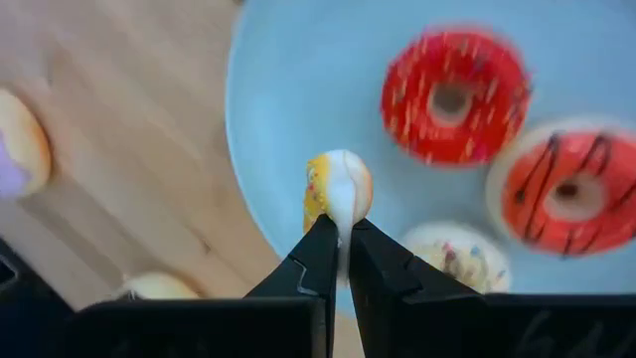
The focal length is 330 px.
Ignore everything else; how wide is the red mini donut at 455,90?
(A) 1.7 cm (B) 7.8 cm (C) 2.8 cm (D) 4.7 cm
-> D
